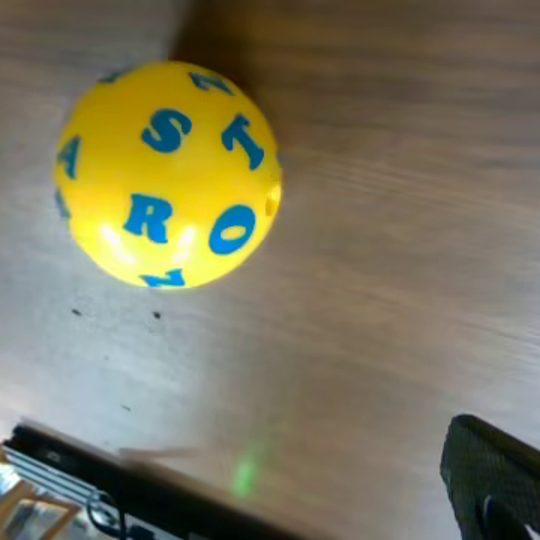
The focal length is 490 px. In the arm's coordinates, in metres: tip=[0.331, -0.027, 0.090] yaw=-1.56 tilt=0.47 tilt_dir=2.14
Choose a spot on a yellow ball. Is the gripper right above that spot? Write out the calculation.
Yellow ball: pixel (167, 164)
Spot straight below the gripper: (332, 197)
Offset right in the image: about -0.031 m
Offset up in the image: about 0.032 m
Image right, in the arm's axes = (cos(yaw), sin(yaw)) = (cos(-1.56), sin(-1.56)) = (0.011, -1.000)
Image up, in the arm's axes = (-sin(yaw), cos(yaw)) = (1.000, 0.011)
Move = offset right * image right + offset up * image up = -0.031 * (0.011, -1.000) + 0.032 * (1.000, 0.011) = (0.032, 0.031) m
Target = tip + move = (0.331, -0.027) + (0.032, 0.031) = (0.363, 0.004) m
Distance to move = sqrt(0.032^2 + 0.031^2) = 0.045 m
Lined up (within 0.02 m)? 0.045 >= 0.02, so no
